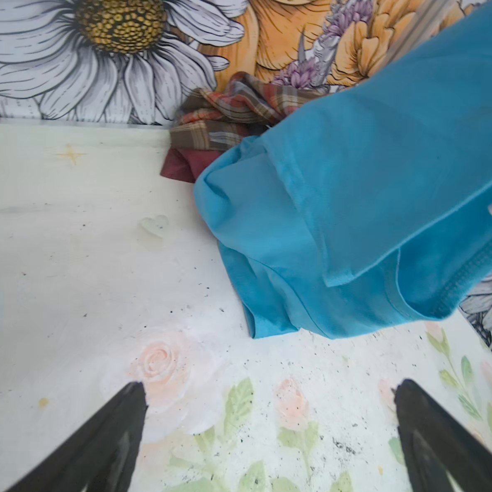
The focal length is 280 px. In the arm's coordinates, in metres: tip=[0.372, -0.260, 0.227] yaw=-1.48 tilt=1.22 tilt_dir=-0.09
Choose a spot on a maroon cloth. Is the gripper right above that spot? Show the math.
Maroon cloth: pixel (187, 163)
Going straight down, the gripper lands at: (161, 461)
Error right in the picture ≈ -0.047 m (as if seen from straight overhead; perspective puts the point's pixel right of the landing spot)
Error up in the picture ≈ 0.330 m
Picture right, in the arm's axes = (cos(yaw), sin(yaw)) = (cos(-1.48), sin(-1.48)) = (0.091, -0.996)
Picture up, in the arm's axes = (-sin(yaw), cos(yaw)) = (0.996, 0.091)
Move = error right × picture right + error up × picture up = -0.047 × (0.091, -0.996) + 0.330 × (0.996, 0.091) = (0.324, 0.077) m
New position = tip + move = (0.372, -0.260) + (0.324, 0.077) = (0.696, -0.183) m
Distance to move = √(0.324² + 0.077²) = 0.333 m
Lined up (within 0.02 m)? 0.333 ≥ 0.02, so no
